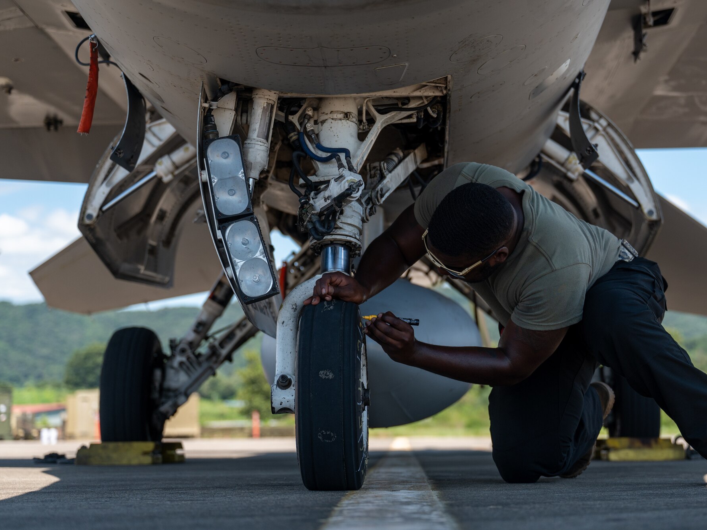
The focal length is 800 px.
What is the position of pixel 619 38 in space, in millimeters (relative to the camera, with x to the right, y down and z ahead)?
(1640, -1392, 4905)

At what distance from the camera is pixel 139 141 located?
386 cm

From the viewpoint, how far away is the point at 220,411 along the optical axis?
56744mm

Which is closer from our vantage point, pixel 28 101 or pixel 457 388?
pixel 457 388

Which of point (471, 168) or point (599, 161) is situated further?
point (599, 161)

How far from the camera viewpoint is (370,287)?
2.97 m

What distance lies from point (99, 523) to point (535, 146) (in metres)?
3.13

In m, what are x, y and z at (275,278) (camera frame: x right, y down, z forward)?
(-0.27, 0.05, 2.73)

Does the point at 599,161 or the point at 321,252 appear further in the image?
the point at 599,161

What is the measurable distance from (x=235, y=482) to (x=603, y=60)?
11.9 feet

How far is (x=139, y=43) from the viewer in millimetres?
2840

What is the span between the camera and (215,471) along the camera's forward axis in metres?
4.30

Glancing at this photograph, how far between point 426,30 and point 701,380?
1.47m

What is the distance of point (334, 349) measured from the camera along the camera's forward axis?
2423 mm

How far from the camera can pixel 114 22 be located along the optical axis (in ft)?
9.17

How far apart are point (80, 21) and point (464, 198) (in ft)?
9.91

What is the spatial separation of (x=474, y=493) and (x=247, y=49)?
160 cm

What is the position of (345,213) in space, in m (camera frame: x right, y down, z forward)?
(-0.03, -0.19, 2.89)

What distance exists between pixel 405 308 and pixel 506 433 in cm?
104

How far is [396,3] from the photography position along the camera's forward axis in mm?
2430

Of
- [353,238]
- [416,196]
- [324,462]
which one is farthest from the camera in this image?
[416,196]

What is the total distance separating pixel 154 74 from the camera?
3047mm

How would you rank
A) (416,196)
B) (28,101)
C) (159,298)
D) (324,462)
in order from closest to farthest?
1. (324,462)
2. (416,196)
3. (28,101)
4. (159,298)
